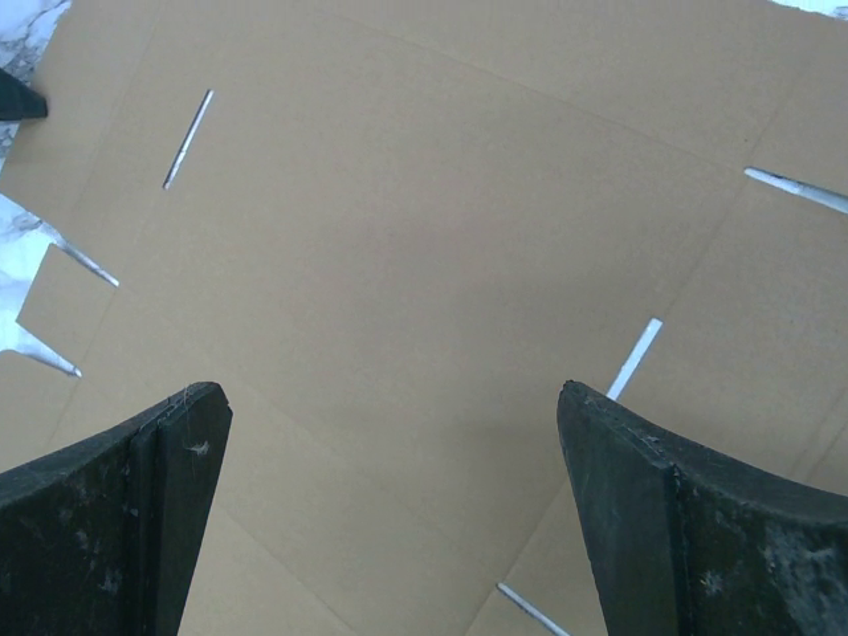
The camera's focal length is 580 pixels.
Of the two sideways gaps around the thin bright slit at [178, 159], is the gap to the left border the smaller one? Yes.
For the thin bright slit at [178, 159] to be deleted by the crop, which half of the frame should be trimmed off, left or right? Left.
